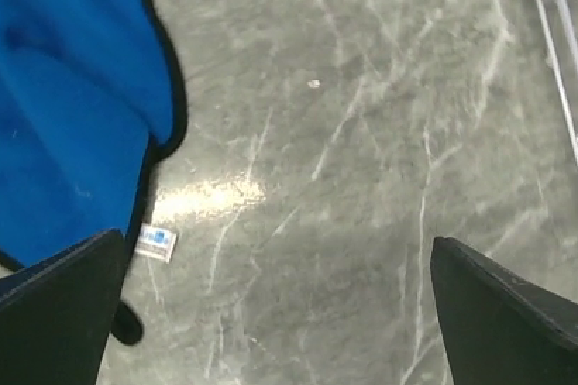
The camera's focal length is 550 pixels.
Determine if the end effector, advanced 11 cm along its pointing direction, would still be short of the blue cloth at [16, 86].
Yep
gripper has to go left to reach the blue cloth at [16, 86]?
Yep
